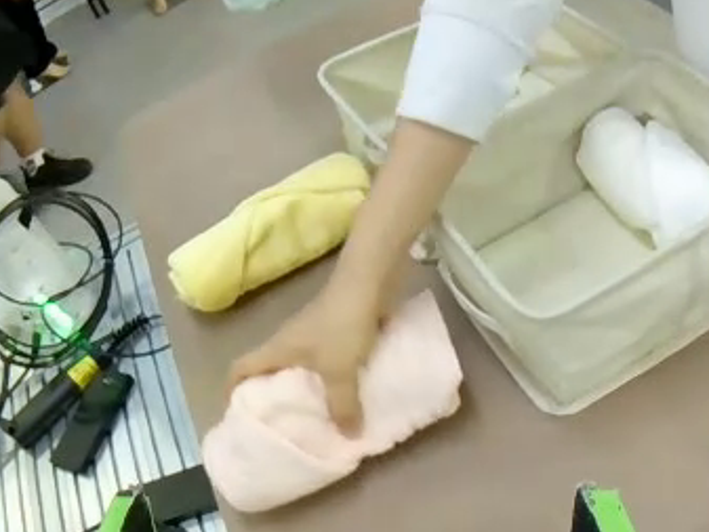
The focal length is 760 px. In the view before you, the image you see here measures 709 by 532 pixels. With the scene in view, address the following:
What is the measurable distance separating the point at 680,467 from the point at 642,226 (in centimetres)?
23.1

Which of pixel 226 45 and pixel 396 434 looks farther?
pixel 226 45

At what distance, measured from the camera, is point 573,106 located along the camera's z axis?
0.697 meters

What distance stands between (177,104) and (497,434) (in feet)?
2.535

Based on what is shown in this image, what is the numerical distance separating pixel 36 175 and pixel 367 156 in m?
2.488

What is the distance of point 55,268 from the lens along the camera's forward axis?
3.459 feet

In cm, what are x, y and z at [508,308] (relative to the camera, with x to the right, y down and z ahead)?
(11.0, 3.0, 54.1)

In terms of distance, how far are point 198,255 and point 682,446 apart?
0.491m

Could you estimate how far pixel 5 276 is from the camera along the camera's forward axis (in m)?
1.003

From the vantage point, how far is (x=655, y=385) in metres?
0.598

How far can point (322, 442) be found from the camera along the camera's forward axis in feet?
1.946

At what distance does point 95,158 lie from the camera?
2.877 meters

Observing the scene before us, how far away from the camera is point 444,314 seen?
71.8 centimetres

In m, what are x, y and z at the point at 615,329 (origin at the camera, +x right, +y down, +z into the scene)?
(0.195, 0.047, 0.550)

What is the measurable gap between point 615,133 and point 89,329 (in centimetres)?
75.0

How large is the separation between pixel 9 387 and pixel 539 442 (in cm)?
77.9

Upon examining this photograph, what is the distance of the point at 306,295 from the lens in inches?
31.26

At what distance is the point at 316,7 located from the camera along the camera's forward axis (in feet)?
10.248

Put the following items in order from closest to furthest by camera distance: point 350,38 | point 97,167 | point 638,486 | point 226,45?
point 638,486, point 350,38, point 97,167, point 226,45

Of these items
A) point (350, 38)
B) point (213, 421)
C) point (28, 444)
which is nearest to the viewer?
point (213, 421)

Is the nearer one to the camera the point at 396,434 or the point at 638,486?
the point at 638,486

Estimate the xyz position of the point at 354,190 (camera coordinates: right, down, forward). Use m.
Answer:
(0.000, -0.077, 0.780)

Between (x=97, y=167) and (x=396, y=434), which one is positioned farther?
(x=97, y=167)
